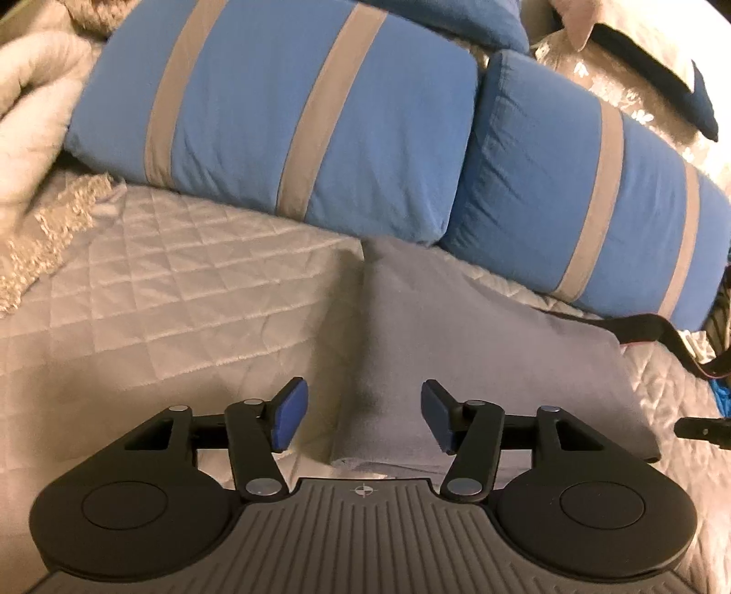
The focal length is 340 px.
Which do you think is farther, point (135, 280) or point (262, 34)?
point (262, 34)

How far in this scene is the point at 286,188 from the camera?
1.292 feet

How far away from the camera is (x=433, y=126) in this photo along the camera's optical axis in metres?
0.370

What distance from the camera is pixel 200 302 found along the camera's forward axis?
278 mm

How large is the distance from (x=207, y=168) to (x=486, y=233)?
0.370m

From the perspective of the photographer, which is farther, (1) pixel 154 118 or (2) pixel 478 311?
(1) pixel 154 118

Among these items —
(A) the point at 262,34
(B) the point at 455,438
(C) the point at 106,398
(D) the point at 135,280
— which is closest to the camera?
(B) the point at 455,438

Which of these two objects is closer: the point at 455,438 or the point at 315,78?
the point at 455,438

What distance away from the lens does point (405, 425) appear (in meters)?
0.190

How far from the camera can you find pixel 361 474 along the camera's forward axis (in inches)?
7.41

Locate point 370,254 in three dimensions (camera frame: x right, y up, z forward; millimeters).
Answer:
(6, 52, 324)

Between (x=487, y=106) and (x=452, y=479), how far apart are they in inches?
18.28

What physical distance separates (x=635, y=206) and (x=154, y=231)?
0.648 m

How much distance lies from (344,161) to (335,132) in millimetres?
37

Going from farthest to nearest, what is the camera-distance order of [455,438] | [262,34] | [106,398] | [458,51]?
[458,51] → [262,34] → [106,398] → [455,438]

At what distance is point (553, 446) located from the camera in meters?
0.067

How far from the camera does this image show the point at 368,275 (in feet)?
0.959

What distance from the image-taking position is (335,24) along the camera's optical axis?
1.040 feet

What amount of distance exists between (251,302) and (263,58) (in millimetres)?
302

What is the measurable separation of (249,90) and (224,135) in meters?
0.065

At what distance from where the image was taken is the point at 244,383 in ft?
0.739

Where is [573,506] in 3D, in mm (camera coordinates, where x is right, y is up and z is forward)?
(40, -38, 48)

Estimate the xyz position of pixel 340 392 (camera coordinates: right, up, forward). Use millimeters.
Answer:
(-17, -60, 237)
